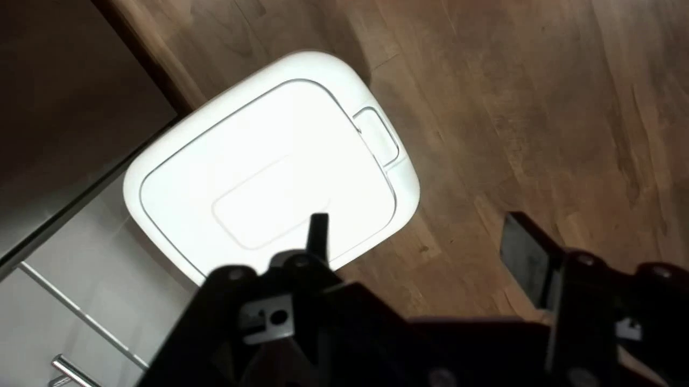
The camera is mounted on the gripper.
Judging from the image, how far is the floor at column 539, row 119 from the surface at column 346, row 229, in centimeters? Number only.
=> 89.1
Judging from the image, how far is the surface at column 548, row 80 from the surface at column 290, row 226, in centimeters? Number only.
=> 96.6
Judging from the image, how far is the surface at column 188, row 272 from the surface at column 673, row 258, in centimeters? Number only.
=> 169.3
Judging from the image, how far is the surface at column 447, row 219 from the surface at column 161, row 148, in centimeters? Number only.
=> 100.8
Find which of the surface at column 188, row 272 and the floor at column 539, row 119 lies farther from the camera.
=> floor at column 539, row 119
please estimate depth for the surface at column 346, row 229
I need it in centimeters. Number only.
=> 60.9
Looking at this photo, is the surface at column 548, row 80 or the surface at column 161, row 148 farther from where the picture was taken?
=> surface at column 548, row 80
